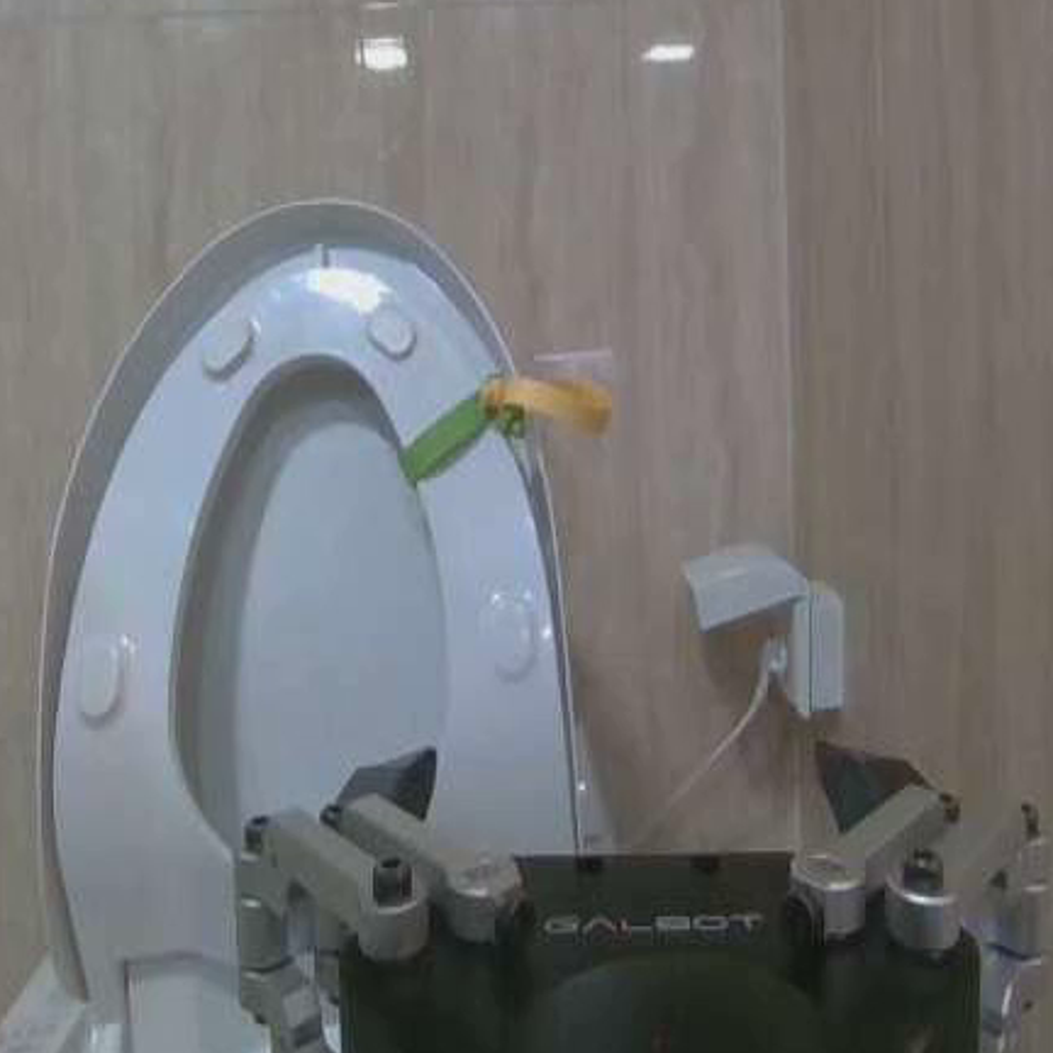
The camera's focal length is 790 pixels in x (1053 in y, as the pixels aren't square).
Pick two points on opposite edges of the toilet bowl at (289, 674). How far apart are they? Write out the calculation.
True size ~ 38.0 cm
Edges: (45, 630), (573, 725)
Size in the image = sqrt((573 - 45)**2 + (725 - 630)**2) = 536 px
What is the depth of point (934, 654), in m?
0.631
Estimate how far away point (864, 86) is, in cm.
71.0
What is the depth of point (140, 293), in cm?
86.1
